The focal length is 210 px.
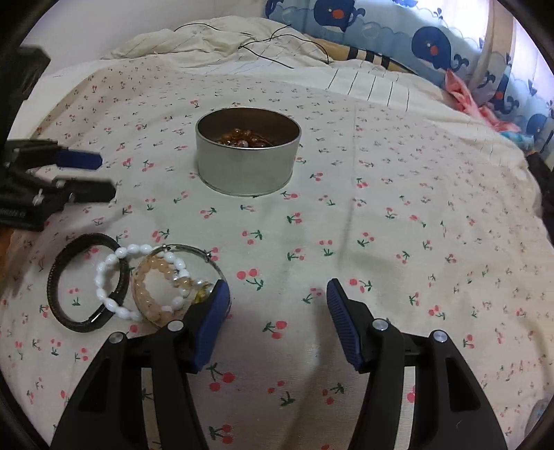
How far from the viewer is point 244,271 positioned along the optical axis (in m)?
0.140

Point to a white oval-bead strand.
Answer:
(111,305)

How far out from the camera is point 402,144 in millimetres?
278

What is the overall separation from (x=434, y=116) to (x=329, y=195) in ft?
1.810

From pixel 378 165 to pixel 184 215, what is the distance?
215 mm

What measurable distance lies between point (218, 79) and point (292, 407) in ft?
1.925

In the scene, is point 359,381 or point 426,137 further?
point 426,137

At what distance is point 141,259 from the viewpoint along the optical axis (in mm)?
134

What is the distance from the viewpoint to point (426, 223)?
0.548ft

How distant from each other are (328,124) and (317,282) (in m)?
0.252

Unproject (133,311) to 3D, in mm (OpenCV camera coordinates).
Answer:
(-95, 52, 110)

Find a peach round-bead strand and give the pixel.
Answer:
[145,294]

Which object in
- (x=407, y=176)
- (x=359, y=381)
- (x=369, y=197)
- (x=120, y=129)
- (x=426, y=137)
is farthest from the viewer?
(x=426, y=137)

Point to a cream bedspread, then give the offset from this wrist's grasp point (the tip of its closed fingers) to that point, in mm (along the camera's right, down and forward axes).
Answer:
(398, 215), offset (108, -52, 42)

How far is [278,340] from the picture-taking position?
110 mm

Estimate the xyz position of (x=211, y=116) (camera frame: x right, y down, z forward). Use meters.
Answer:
(-0.068, -0.119, 0.188)

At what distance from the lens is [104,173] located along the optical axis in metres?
0.189

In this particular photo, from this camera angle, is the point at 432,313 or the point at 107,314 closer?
the point at 107,314

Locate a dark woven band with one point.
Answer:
(57, 277)

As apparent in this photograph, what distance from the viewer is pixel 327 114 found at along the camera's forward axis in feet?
1.030

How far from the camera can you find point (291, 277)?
5.48 inches

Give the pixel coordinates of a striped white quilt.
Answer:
(367, 83)

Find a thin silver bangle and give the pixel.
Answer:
(193, 250)
